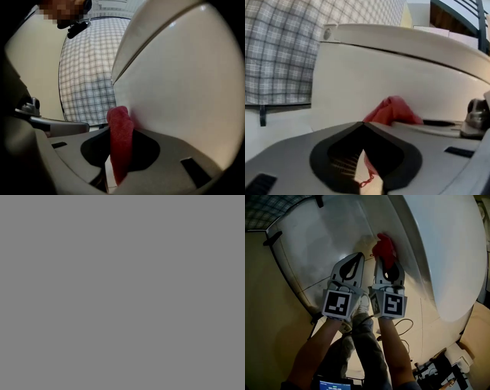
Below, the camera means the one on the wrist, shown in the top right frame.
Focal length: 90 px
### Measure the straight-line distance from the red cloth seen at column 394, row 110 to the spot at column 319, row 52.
33.1 cm

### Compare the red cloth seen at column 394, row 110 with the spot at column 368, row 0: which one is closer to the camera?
the red cloth seen at column 394, row 110

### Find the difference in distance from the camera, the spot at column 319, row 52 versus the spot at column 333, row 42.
4.9 cm

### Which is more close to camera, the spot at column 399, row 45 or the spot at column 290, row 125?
the spot at column 399, row 45

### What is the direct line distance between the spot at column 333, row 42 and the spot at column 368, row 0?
64.6 cm

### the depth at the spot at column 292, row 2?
19.5 cm

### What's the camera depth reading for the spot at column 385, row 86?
19.4 cm

